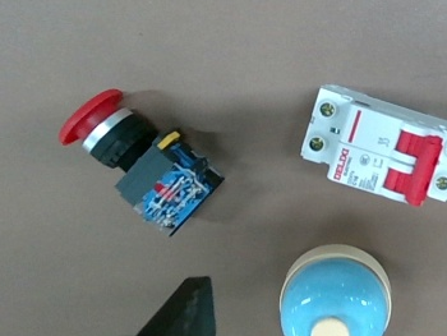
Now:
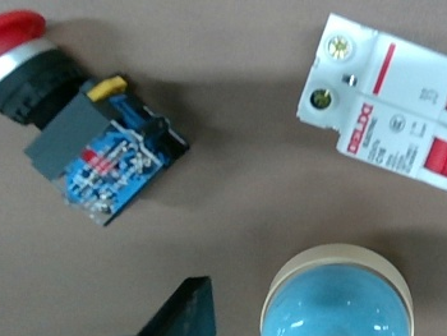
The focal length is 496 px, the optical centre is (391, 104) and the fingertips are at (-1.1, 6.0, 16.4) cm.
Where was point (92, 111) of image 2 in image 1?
[161, 157]
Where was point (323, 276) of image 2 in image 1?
[322, 267]
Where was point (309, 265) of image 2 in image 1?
[313, 259]
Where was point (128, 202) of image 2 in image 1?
[185, 219]
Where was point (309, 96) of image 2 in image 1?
[309, 142]
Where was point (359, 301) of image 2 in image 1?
[348, 283]
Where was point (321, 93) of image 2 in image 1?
[316, 140]
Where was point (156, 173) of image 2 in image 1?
[205, 197]
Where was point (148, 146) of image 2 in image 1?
[198, 179]
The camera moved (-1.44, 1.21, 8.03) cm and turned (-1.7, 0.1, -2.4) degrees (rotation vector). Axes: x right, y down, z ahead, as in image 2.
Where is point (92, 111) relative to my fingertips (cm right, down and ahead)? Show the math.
In image 1: (161, 157)
Lens distortion: small
With the camera's turn undone = (161, 157) rotated by (1.7, -0.1, 2.4) degrees = (159, 133)
Parallax in x = 159 − 92 = 67 px
Pixels from centre = 159 − 391 = -232 px
Depth = (focal length × move right − pixels from centre × move ahead) / parallax = (496 × (-1.44) − (-232) × 8.03) / 67 = (-714.24 − (-1862.96)) / 67 = 1148.72 / 67 = 17.1 cm
Right of the camera = (x − centre x) × depth / focal length = (92 − 391) × 17.1 / 496 = -10.3 cm
Down from the camera = (y − centre y) × depth / focal length = (111 − 104) × 17.1 / 496 = 0.2 cm
From the fingertips = (right, down, depth) − fingertips = (-10.3, 0.2, 17.1) − (-1.1, 6.0, 16.4) = (-9.2, -5.8, 0.7) cm
Between the fingers? no
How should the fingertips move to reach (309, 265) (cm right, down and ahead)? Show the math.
In image 1: (313, 259)
Lens distortion: small
With the camera's turn undone = (313, 259) rotated by (1.7, -0.1, 2.4) degrees = (307, 240)
Parallax in y = 240 − 265 = -25 px
Pixels from centre = 240 − 104 = 136 px
Depth = (focal length × move down − pixels from centre × move ahead) / parallax = (496 × 1.21 − 136 × 8.03) / (-25) = (600.16 − 1092.08) / (-25) = -491.92 / (-25) = 19.7 cm
Right of the camera = (x − centre x) × depth / focal length = (309 − 391) × 19.7 / 496 = -3.3 cm
Down from the camera = (y − centre y) × depth / focal length = (265 − 104) × 19.7 / 496 = 6.4 cm
From the fingertips = (right, down, depth) − fingertips = (-3.3, 6.4, 19.7) − (-1.1, 6.0, 16.4) = (-2.2, 0.4, 3.3) cm
Between the fingers? no
